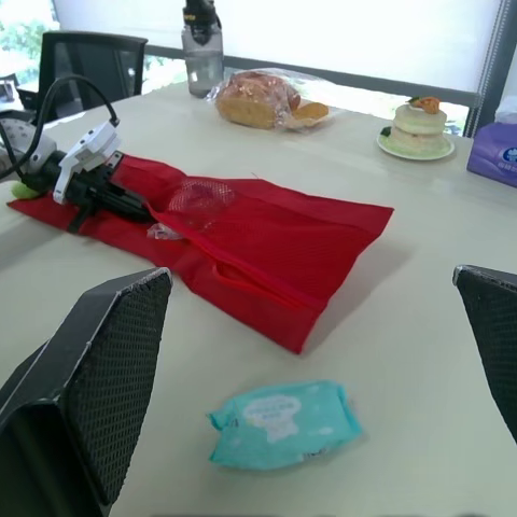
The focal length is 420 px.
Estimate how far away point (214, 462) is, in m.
0.279
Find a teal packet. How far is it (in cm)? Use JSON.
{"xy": [280, 425], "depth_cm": 27.9}
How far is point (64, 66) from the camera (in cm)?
124.3
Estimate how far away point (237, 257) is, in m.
0.418
